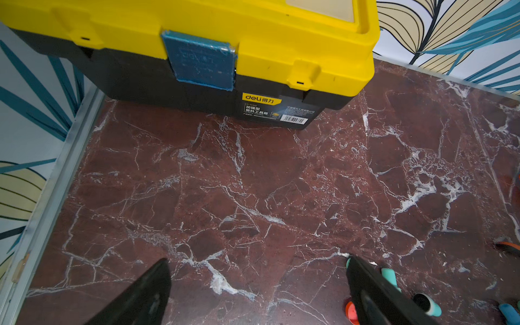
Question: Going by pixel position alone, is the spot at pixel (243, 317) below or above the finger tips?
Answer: Below.

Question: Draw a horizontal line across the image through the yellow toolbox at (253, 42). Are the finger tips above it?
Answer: No.

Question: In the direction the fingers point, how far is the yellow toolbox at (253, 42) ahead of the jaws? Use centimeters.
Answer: Roughly 13.5cm.

